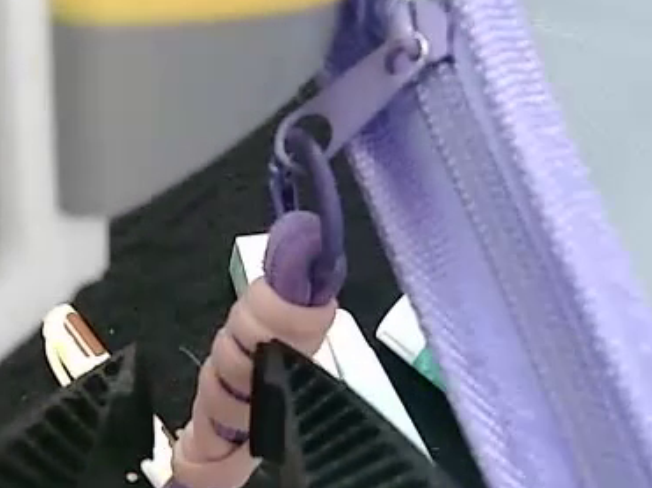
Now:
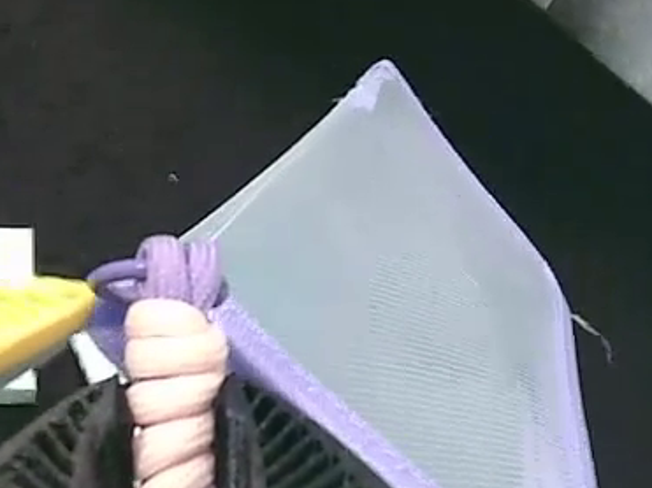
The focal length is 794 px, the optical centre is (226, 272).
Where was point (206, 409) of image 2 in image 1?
moved
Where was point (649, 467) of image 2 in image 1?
out of view
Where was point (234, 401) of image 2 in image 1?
on the gripper
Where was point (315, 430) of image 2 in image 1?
on the gripper
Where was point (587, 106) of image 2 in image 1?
out of view
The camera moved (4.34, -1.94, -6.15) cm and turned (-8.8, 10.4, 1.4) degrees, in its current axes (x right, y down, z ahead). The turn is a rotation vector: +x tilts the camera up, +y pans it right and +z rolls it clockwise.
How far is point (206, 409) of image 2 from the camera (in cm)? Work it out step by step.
Same point in image 1: it moved, so can't triangulate
Estimated depth ≈ 12.6 cm
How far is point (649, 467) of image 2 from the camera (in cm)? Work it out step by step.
Same point in image 1: out of view, so can't triangulate
Estimated depth ≈ 30.9 cm
